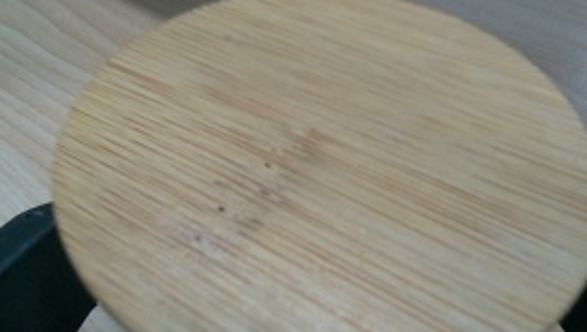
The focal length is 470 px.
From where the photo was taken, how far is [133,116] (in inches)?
2.70

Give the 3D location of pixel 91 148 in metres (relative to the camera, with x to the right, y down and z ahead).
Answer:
(-0.028, -0.002, 0.064)

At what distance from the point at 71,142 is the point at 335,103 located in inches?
1.51

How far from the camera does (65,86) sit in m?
0.21

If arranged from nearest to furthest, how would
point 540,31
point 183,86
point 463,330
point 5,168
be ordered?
point 463,330
point 183,86
point 5,168
point 540,31

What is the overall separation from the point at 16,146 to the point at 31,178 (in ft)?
0.07

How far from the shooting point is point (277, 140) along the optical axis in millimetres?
65

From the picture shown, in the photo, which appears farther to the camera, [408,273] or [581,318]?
[581,318]

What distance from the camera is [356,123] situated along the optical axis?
0.223 ft

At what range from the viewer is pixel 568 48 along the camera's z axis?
0.789 ft

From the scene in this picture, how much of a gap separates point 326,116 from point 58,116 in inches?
6.60

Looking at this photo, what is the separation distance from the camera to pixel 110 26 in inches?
9.88

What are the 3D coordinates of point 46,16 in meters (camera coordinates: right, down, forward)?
(-0.138, -0.084, 0.258)

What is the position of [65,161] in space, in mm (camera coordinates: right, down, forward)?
(-31, -1, 62)

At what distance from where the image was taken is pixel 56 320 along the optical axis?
0.07m

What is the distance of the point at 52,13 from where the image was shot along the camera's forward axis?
26.0 centimetres

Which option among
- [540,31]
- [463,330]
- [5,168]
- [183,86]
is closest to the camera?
[463,330]

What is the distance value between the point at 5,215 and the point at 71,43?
0.11 meters

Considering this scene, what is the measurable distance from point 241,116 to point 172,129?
10mm

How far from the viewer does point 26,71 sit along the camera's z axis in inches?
8.71

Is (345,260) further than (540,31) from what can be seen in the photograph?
No

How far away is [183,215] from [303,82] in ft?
0.10
